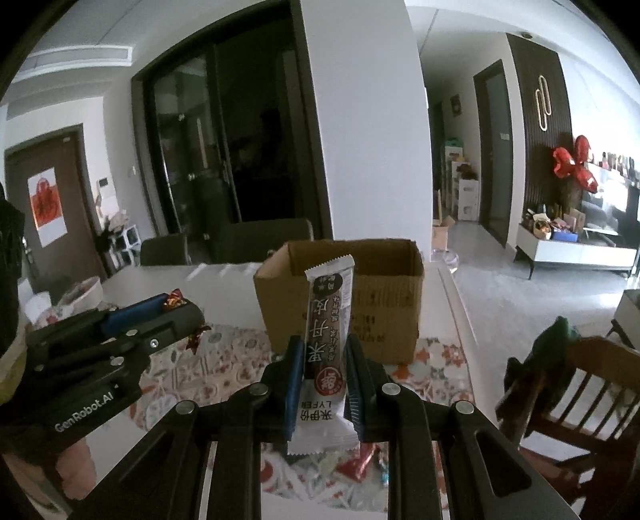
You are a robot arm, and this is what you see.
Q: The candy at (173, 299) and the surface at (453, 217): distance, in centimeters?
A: 361 cm
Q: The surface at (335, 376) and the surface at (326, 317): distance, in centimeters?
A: 3 cm
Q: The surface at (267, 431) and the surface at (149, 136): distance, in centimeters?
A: 233 cm
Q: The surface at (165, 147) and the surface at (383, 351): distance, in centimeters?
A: 213 cm
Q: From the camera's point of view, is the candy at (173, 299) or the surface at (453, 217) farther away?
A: the surface at (453, 217)
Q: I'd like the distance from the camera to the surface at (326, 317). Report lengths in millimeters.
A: 117 mm
